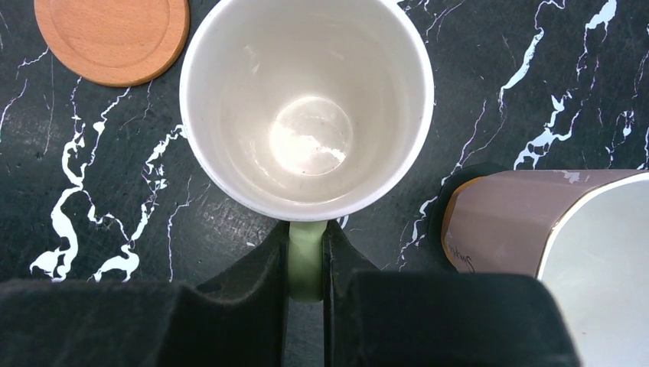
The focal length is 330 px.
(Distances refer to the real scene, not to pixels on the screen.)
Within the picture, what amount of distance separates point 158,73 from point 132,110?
3.0 centimetres

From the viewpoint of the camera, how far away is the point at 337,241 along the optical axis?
0.370 ft

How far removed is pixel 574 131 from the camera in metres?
0.24

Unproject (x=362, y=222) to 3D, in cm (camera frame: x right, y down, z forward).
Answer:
(2.6, 2.5, 23.2)

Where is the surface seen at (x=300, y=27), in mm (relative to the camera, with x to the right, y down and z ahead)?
(-9, -58, 120)

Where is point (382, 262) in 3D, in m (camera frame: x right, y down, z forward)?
(0.040, 0.054, 0.236)

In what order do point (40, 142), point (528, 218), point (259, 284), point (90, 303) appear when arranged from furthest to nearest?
point (40, 142)
point (528, 218)
point (259, 284)
point (90, 303)

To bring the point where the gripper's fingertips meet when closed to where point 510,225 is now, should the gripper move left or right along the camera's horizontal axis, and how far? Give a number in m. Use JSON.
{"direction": "right", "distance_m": 0.089}

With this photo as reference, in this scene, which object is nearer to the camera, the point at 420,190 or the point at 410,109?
the point at 410,109

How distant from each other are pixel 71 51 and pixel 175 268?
0.15 m

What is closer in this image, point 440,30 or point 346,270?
point 346,270

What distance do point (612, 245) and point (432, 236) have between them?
101 mm

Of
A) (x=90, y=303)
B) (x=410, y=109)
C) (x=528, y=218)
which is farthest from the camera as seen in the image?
(x=528, y=218)

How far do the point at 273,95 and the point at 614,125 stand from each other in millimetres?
253

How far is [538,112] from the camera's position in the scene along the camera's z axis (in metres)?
0.23

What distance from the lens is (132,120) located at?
215 millimetres

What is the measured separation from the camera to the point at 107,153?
0.707 feet

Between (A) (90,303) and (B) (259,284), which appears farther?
(B) (259,284)

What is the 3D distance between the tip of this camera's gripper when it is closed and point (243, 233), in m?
0.09

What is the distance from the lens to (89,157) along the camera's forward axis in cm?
21.5

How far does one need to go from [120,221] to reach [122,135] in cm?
5.7

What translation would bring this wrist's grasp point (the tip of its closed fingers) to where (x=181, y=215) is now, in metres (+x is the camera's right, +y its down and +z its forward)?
(-0.089, 0.002, 0.073)

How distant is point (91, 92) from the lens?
0.21 meters

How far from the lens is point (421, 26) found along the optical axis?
0.22 meters

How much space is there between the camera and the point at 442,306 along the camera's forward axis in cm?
3.2

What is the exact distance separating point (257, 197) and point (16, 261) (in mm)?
217

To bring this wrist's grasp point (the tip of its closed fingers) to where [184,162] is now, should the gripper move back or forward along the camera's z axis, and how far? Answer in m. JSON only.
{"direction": "forward", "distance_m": 0.071}
